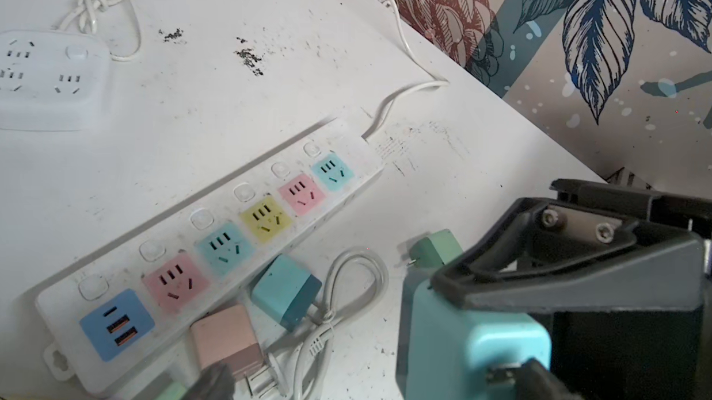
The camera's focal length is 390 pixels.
[request] If the camera panned left, would the power strip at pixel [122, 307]'s distance from the centre of the view grow?
[reply] No
[request] If a cloth were dragged sideways across the view toward the right, which would be the final one it met, the power strip or the teal blocky plastic plug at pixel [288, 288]?
[reply] The teal blocky plastic plug
